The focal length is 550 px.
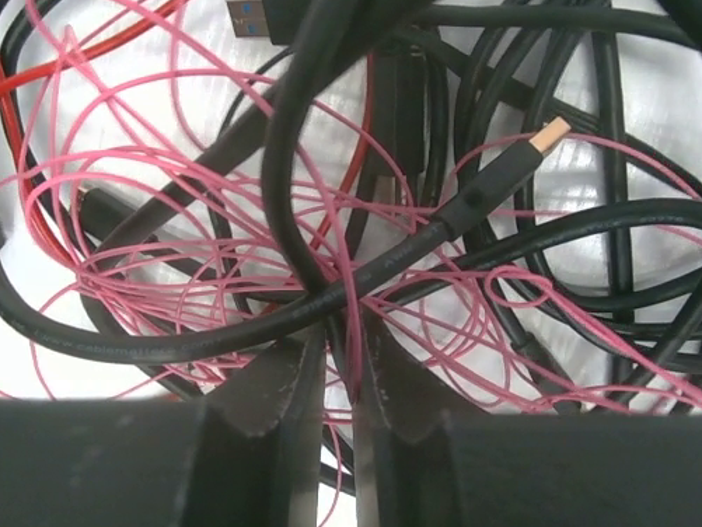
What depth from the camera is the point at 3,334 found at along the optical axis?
0.210m

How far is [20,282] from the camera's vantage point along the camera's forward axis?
0.204 m

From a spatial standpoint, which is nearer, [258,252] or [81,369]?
[258,252]

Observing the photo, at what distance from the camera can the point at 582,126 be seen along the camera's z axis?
6.39 inches

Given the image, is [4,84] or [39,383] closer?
[4,84]

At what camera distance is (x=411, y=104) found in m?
0.167

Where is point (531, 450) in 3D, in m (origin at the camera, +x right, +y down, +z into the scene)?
(0.011, 0.011, 0.033)

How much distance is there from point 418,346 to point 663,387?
8.5 centimetres

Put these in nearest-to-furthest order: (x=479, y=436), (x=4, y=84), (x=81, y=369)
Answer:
(x=479, y=436) → (x=4, y=84) → (x=81, y=369)

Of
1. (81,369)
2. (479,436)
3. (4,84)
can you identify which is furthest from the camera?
(81,369)

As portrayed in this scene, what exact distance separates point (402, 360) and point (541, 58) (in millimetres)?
113

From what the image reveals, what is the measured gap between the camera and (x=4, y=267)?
8.01 inches

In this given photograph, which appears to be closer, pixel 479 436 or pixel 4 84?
pixel 479 436

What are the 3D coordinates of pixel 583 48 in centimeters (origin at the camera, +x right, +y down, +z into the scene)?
(6.9, -6.3, 16.0)

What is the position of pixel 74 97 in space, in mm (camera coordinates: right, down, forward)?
(-94, -57, 183)

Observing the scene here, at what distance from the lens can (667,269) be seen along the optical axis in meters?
0.185

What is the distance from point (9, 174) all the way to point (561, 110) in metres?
0.190

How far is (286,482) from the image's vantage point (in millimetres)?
66

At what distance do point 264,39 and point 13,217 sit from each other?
11.5 centimetres

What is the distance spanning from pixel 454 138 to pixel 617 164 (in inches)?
1.90

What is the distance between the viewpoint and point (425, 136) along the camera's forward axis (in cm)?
17.2

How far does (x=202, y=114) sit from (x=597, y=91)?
0.405 feet

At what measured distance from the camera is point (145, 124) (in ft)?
0.589
